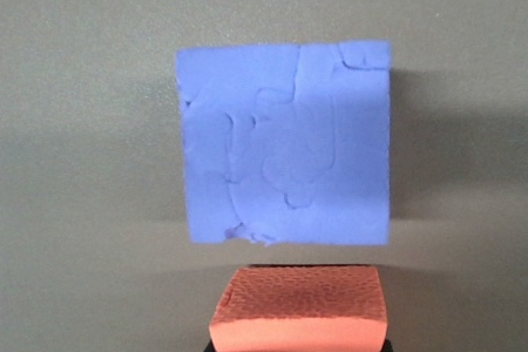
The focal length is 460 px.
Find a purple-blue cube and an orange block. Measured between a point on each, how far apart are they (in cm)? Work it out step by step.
Purple-blue cube: at (289, 144), depth ≈ 13.3 cm
Orange block: at (296, 319), depth ≈ 14.4 cm
Gap in the image plane ≈ 5.4 cm
Depth gap = 14.4 − 13.3 = 1.1 cm
Total distance = √(gap in the image plane² + depth gap²) = √(5.4² + 1.1²) = 5.5 cm
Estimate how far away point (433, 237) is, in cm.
19.5
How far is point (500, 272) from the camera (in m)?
0.196
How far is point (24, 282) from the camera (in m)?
0.213
